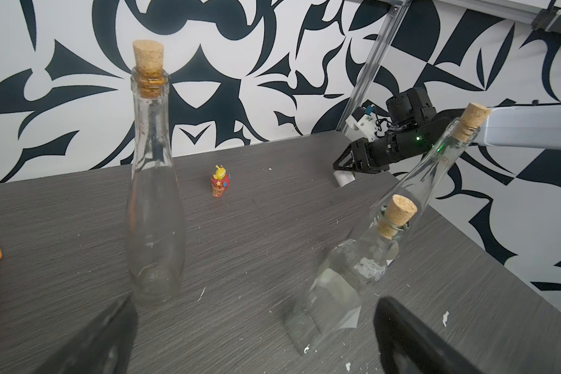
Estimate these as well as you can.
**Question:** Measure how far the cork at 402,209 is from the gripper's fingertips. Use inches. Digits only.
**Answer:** 7.3

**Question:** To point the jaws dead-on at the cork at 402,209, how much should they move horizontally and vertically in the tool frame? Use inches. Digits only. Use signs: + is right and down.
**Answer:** 5.3, 1.7

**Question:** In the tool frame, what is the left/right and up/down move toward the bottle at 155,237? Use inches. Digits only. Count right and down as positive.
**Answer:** -4.2, 4.0

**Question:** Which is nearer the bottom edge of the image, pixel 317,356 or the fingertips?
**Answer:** pixel 317,356

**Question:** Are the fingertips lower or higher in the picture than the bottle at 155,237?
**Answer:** lower

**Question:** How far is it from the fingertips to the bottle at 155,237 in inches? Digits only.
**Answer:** 8.5

